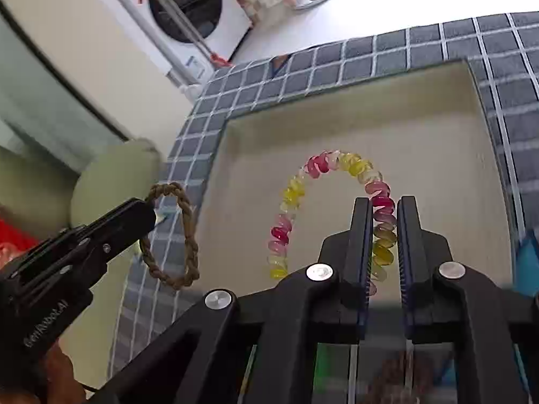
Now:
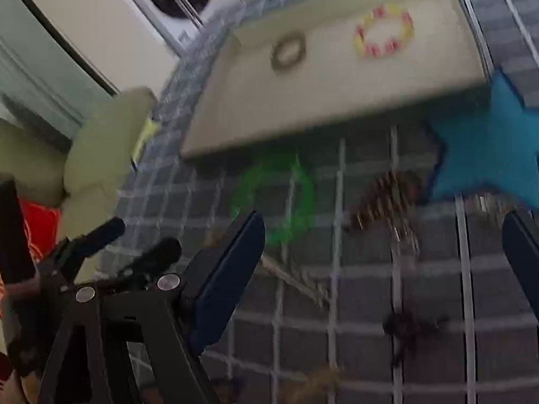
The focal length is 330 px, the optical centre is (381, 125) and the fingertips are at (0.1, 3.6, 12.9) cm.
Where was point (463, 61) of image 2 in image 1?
[490, 231]
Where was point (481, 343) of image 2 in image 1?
out of view
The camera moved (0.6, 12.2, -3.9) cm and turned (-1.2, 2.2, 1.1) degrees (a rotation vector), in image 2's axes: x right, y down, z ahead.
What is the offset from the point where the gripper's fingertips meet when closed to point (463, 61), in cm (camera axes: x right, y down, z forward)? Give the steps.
In image 1: (490, 231)
Lens distortion: significant, but it mostly cancels in the depth
Corrected for the turn = (490, 231) rotated by (1.2, -2.2, -1.1) degrees = (477, 220)
Disparity in y = 220 - 61 = 159 px
Pixels from centre = 220 - 125 = 95 px
Depth = (focal length * move down - pixels from centre * move ahead) / disparity = (330 * 12.2 - 95 * (-3.9)) / 159 = (4026 - (-370.5)) / 159 = 4396.5 / 159 = 27.7 cm
Right of the camera: about 7.1 cm
Down from the camera: about -5.5 cm
From the fingertips = (right, down, depth) - fingertips = (7.1, -5.5, 27.7) - (0.1, 3.6, 12.9) = (7.0, -9.1, 14.8) cm
Would closing now pinch that exact spot? no
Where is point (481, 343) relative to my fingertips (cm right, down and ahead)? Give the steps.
In image 1: out of view, so can't triangulate
Estimated depth: about 15.2 cm
Right of the camera: about 5.7 cm
Down from the camera: about 12.5 cm
From the fingertips = (right, down, depth) - fingertips = (5.7, 12.5, 15.2) - (0.1, 3.6, 12.9) = (5.6, 8.9, 2.3) cm
Would closing now pinch that exact spot? no
